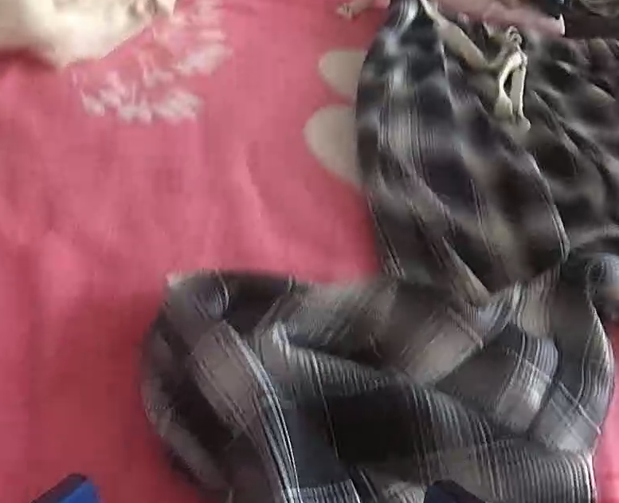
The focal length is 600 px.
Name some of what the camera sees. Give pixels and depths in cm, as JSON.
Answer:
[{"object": "pink blanket", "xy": [5, 269], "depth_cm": 23.8}]

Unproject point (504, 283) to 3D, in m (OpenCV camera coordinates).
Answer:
(0.101, 0.014, 0.298)

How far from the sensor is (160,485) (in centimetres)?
19.0

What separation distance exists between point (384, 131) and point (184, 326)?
198 millimetres

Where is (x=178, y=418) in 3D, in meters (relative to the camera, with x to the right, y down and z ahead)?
(-0.046, 0.059, 0.203)

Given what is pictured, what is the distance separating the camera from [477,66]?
472 millimetres

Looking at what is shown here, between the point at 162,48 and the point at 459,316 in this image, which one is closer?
the point at 459,316

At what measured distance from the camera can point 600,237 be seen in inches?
13.51

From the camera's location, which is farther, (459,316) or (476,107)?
(476,107)

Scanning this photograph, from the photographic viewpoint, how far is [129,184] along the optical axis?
29.2 centimetres

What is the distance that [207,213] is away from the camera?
0.289 m

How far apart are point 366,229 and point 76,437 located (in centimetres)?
17.4

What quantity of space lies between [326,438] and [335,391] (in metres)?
0.018

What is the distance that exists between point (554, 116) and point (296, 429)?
0.367m

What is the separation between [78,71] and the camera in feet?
1.177

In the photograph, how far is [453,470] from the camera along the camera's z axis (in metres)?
0.205

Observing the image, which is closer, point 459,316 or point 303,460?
point 303,460

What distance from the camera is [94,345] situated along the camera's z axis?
22.3 centimetres
